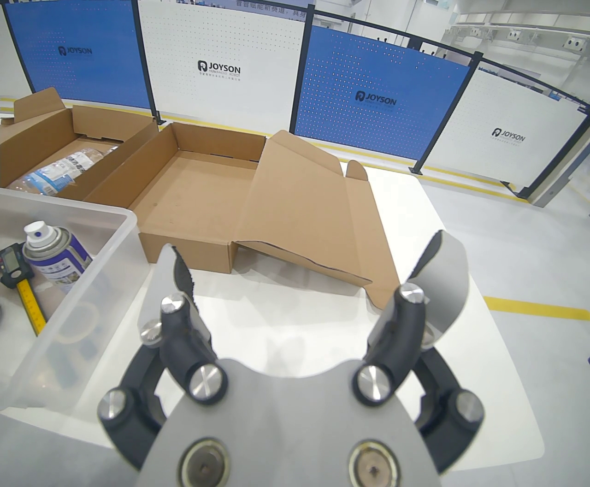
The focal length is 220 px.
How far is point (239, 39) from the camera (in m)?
1.854
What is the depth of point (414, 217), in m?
0.486
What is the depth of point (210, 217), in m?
0.387
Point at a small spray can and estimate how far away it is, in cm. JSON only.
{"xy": [60, 261], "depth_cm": 20.1}
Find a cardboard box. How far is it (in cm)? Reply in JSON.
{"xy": [197, 192], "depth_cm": 42.7}
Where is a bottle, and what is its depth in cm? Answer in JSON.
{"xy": [54, 180], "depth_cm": 30.8}
